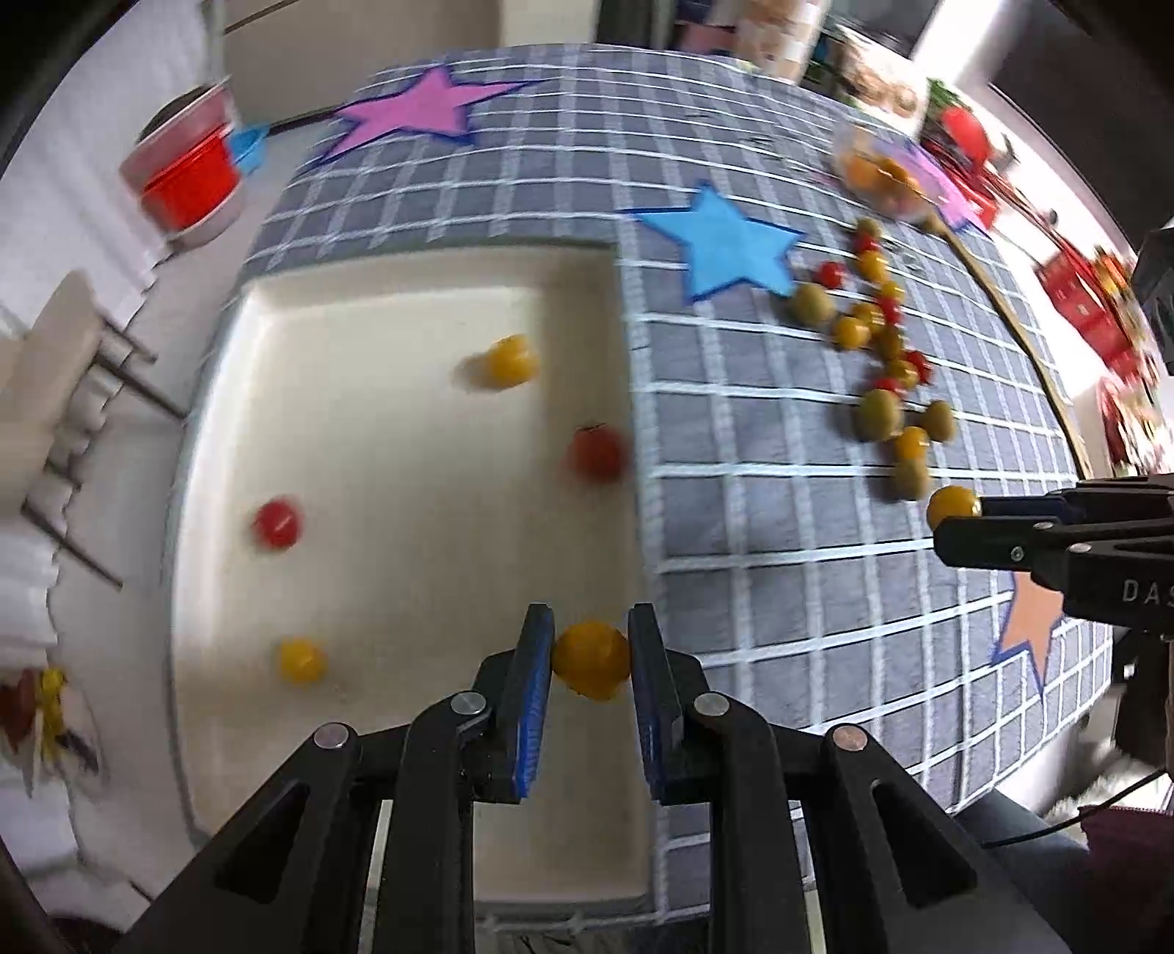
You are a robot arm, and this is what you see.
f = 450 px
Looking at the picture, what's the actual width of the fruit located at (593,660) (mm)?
20 millimeters

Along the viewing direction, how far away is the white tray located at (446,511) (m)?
0.179 meters

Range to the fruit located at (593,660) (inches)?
4.2 inches

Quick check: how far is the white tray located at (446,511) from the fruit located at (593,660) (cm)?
10.1 centimeters

